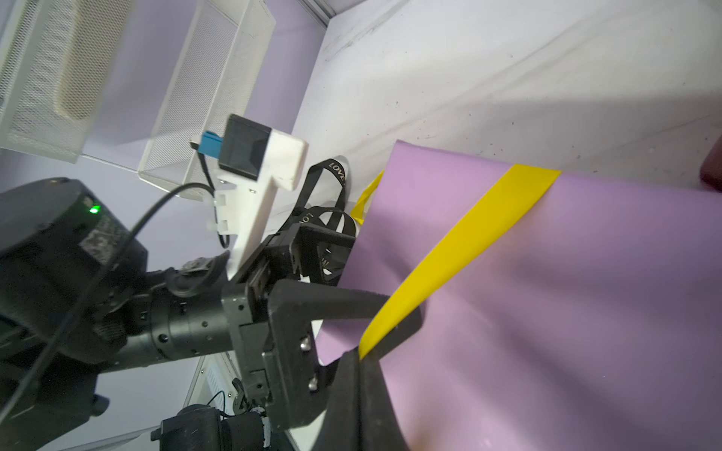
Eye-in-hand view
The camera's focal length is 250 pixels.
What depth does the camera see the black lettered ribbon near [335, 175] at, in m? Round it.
It's 0.40 meters away.
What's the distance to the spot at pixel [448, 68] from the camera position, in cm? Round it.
Somewhere near 33 centimeters.
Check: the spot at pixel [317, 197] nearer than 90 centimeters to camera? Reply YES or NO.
YES
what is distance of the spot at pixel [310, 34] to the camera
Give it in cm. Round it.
It's about 62 centimeters away.
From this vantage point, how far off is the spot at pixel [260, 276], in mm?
Around 150 millimeters.
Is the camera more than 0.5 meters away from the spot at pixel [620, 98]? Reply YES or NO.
NO
